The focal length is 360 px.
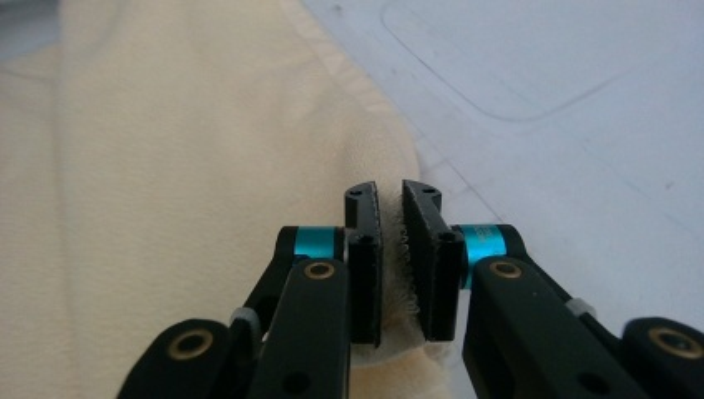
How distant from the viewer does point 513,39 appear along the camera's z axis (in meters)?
0.221

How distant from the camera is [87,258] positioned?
0.176 meters

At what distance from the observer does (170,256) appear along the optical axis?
6.70 inches

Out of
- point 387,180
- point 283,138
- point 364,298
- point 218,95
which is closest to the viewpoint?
point 364,298

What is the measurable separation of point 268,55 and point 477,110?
13.5cm

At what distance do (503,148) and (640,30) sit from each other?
0.124 m

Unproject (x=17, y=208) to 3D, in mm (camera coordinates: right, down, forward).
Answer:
(-186, 5, 200)

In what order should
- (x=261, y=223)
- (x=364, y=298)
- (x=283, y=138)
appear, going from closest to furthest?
(x=364, y=298) → (x=261, y=223) → (x=283, y=138)

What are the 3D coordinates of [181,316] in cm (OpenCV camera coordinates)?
(-7.2, 5.0, 15.3)

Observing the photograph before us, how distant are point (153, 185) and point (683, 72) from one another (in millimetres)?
288

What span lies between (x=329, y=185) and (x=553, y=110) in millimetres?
123

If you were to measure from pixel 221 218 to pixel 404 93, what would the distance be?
0.121 metres

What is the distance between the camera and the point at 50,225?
0.190 meters

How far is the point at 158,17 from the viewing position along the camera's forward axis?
0.862ft

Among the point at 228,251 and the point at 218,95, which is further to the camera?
the point at 218,95

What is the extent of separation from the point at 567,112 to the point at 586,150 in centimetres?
2.6

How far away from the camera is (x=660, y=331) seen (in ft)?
0.178

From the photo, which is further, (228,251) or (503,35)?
(503,35)

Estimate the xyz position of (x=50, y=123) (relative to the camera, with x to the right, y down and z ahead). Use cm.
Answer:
(-19.9, -5.0, 23.6)

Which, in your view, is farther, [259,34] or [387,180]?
[259,34]

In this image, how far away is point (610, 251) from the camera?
14.5 cm

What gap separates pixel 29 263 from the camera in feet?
0.587

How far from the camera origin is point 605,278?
0.457 ft
